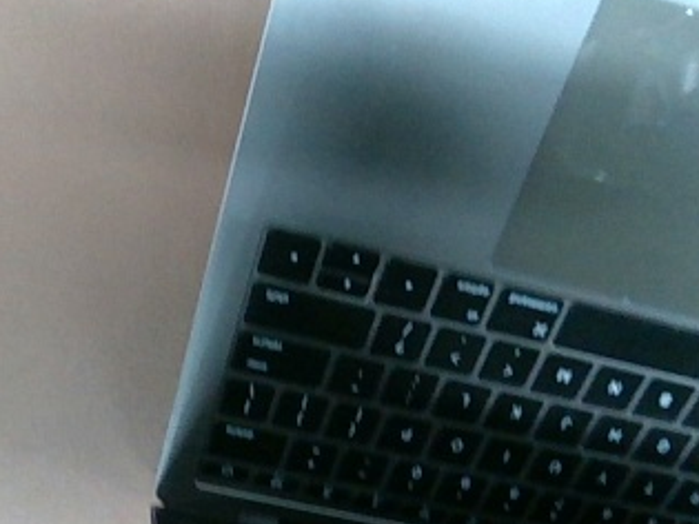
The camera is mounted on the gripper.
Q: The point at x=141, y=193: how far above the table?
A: 0 millimetres
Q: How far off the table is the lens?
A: 251 millimetres
